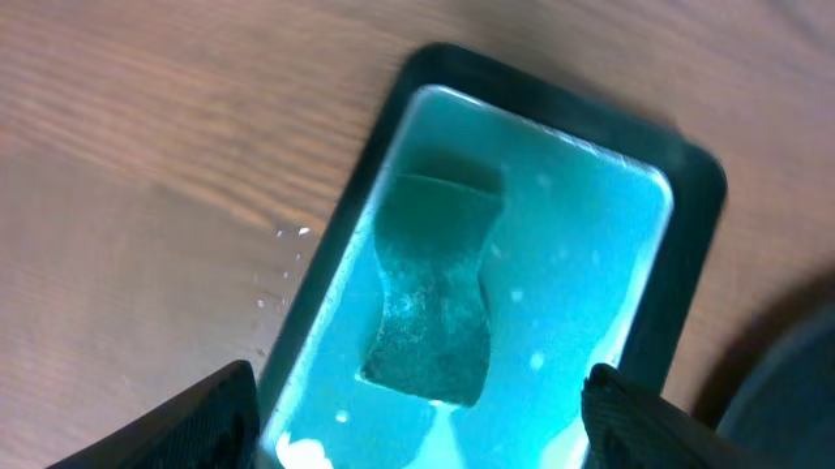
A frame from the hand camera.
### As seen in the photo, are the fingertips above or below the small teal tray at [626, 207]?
below

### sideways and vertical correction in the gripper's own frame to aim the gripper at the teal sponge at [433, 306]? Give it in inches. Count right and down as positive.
(0.3, 2.3)

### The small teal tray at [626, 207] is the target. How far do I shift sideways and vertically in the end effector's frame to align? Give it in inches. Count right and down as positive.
(4.9, 1.0)

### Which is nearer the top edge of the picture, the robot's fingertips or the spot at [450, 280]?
the spot at [450, 280]

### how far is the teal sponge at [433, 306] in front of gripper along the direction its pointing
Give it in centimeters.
11.0

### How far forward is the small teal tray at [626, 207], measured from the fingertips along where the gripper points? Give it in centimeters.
16.8

